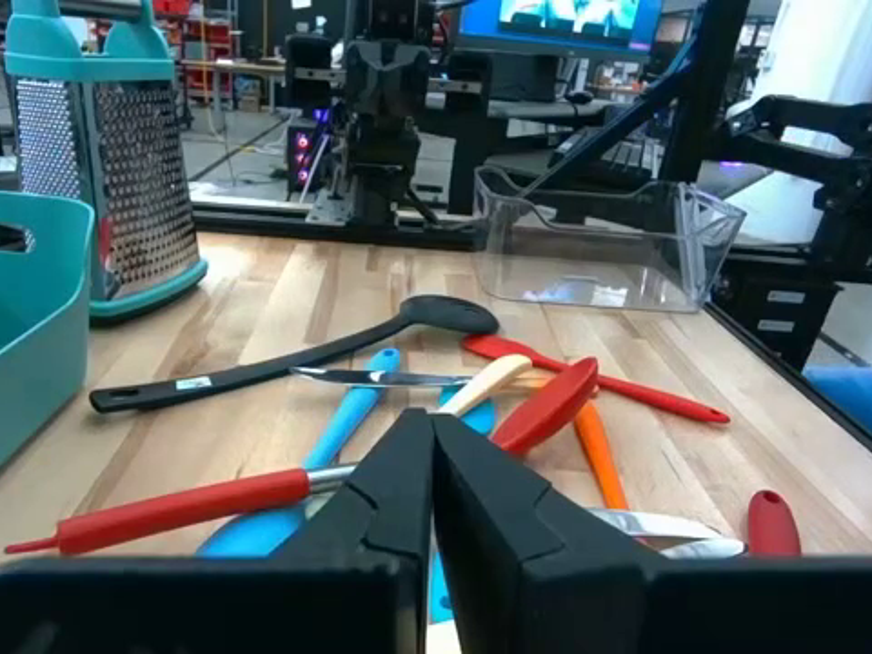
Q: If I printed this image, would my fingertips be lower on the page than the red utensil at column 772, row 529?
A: No.
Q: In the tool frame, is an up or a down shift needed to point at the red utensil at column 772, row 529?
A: In the gripper's own frame, pointing straight at the red utensil at column 772, row 529 requires the gripper to move down.
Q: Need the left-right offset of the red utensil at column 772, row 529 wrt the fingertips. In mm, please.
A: In the left-right direction, the red utensil at column 772, row 529 is displaced from the claw by 196mm right.
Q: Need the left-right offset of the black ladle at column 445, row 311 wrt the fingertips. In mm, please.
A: In the left-right direction, the black ladle at column 445, row 311 is displaced from the claw by 50mm right.
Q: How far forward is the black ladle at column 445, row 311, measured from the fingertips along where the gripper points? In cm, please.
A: The along-axis distance from the fingertips to the black ladle at column 445, row 311 works out to 39.6cm.
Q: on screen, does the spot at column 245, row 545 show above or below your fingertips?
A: In the frame, the spot at column 245, row 545 is below the fingertips.
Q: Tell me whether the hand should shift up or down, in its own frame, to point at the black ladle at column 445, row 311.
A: In the gripper frame, pointing straight at the black ladle at column 445, row 311 requires the gripper to move down.
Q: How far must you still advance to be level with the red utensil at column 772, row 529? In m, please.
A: Measured along the approach axis, the fingertips are short of the red utensil at column 772, row 529 by 0.155m.
